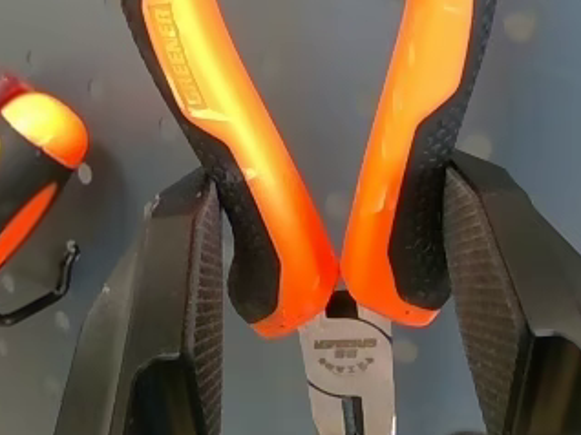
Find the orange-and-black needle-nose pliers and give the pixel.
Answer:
(424, 48)

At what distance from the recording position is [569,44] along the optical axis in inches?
5.40

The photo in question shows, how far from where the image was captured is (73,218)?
0.22 meters

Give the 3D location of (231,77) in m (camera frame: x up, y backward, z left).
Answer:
(0.023, -0.118, 0.010)

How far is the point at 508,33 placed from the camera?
142 millimetres

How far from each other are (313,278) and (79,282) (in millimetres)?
136

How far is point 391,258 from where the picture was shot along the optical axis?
109mm

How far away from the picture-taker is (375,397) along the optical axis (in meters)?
0.14

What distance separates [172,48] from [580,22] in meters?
0.08

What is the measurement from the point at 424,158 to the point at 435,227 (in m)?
0.01

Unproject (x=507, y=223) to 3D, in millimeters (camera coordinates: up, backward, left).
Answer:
(-1, -93, -28)

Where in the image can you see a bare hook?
(52, 297)

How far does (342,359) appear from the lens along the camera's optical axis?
0.14 meters

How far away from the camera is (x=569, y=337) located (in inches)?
3.07

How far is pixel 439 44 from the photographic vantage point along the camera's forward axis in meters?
0.11
